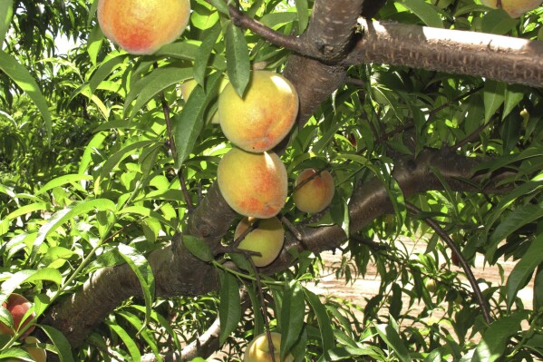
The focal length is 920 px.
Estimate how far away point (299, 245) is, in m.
1.157
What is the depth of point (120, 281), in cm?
104.0
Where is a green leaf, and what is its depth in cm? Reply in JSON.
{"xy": [192, 119], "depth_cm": 76.0}
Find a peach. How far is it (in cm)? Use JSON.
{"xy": [258, 112], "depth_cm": 77.4}
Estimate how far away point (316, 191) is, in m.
1.120
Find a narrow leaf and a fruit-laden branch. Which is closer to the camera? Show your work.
Narrow leaf: at (141, 276), depth ≈ 88.7 cm
Fruit-laden branch: at (315, 240), depth ≈ 114.8 cm
Compare the depths: 88.7 < 114.8
Closer: narrow leaf
